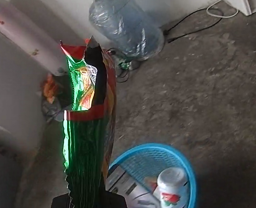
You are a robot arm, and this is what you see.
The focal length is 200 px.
(1) Please compute the straight-line distance between the white can seen at x=173, y=195 and the blue basket seen at x=190, y=173. (Unit: centimeters) Digits only.
Solution: 5.5
(2) Is the blue basket seen at x=190, y=173 out past 10 cm from the camera?
Solution: Yes
(3) So how far away from us is the white can seen at x=173, y=195 in this picture, in centimeters? Digits only.
Solution: 34.5
(4) Which sits in front relative to the camera, the point at x=28, y=85 or the point at x=237, y=75?
Solution: point at x=237, y=75
(5) Guess how far the point at x=139, y=124 is from the lens. (Unit: centimeters) Digits only.
Solution: 82.6
(6) camera distance: the point at x=41, y=138 less than the point at x=204, y=147?
Solution: No
(7) If I'm looking through this camera, how far away is the point at x=124, y=167, in centimeters? Digits only.
Solution: 48.8
